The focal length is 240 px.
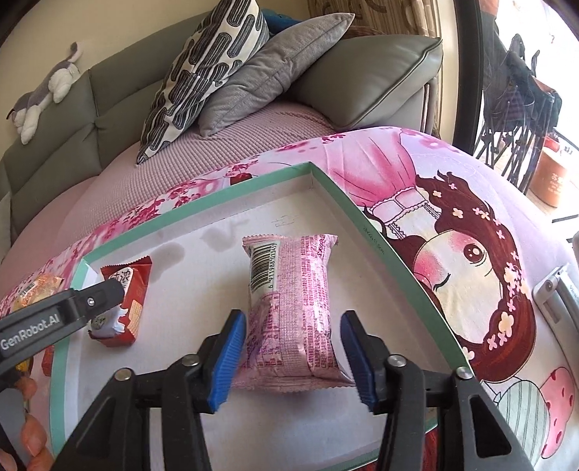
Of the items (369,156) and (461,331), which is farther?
(369,156)

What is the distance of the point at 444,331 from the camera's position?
0.309 feet

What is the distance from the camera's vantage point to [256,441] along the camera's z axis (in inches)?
3.62

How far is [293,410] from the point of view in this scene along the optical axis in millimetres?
103

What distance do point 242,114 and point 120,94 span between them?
729 mm

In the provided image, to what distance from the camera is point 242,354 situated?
0.350 feet

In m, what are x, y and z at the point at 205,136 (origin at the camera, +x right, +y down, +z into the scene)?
(-0.161, -0.194, 0.411)

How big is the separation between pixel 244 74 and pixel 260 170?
10.45 inches

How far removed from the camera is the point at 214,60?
0.32 meters

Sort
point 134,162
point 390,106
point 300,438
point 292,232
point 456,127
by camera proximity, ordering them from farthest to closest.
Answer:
point 456,127 → point 134,162 → point 390,106 → point 292,232 → point 300,438

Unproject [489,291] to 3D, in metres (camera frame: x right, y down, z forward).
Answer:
(0.143, 0.036, 0.122)

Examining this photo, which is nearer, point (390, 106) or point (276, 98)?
point (390, 106)

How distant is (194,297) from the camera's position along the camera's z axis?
17.1 centimetres

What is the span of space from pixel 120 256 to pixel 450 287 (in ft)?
1.03

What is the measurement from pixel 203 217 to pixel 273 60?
368 mm

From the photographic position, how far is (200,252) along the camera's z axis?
0.21m

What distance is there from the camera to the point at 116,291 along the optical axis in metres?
0.13

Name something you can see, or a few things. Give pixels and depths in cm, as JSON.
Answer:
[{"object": "red milk-biscuit packet", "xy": [122, 301], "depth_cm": 13.5}, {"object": "barcode", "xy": [264, 267], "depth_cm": 13.1}, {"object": "teal-rimmed white tray", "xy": [344, 196], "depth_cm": 18.2}]
